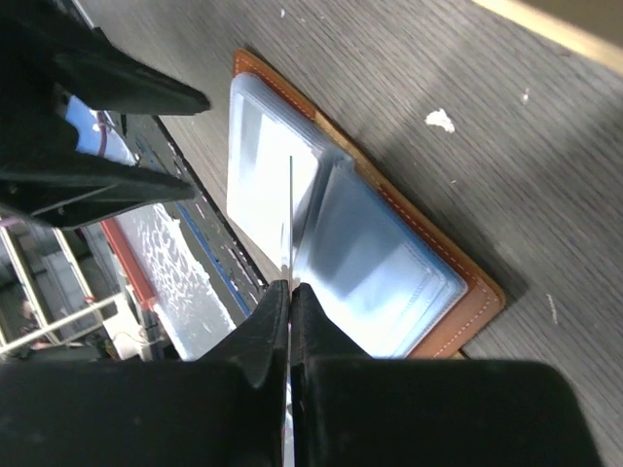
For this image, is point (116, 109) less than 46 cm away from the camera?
yes
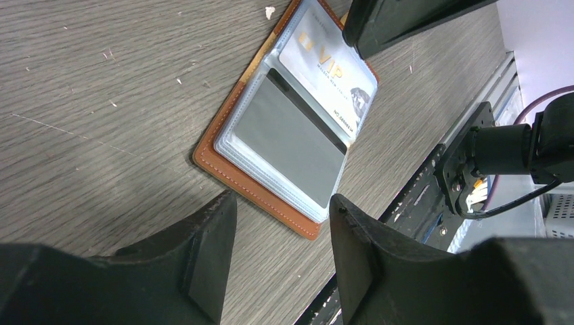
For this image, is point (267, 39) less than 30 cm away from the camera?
yes
